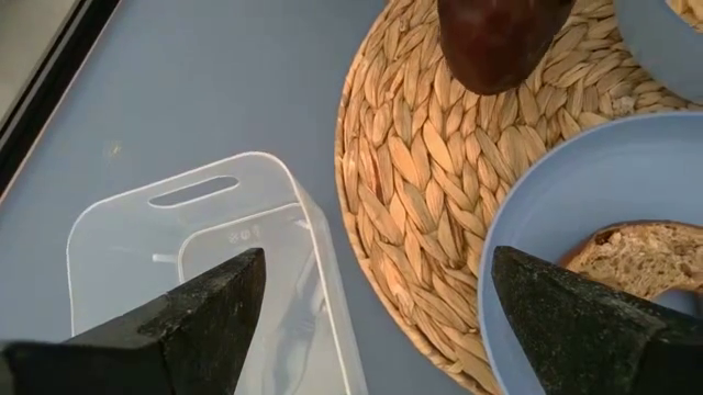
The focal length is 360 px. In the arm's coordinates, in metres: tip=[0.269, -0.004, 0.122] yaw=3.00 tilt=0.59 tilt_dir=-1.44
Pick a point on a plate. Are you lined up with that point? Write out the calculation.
Plate: pixel (618, 176)
Spot straight below the gripper: (404, 271)
Offset right in the image ≈ 0.121 m
Offset up in the image ≈ 0.051 m
Image right, in the arm's axes = (cos(yaw), sin(yaw)) = (cos(3.00), sin(3.00)) = (-0.990, 0.141)
Image up, in the arm's axes = (-sin(yaw), cos(yaw)) = (-0.141, -0.990)
Move = offset right * image right + offset up * image up = 0.121 * (-0.990, 0.141) + 0.051 * (-0.141, -0.990) = (-0.127, -0.033) m
Goal = tip + move = (0.269, -0.004) + (-0.127, -0.033) = (0.142, -0.037) m
Distance to move = sqrt((-0.127)^2 + (-0.033)^2) = 0.131 m
Lined up (within 0.02 m)? 0.131 >= 0.02, so no
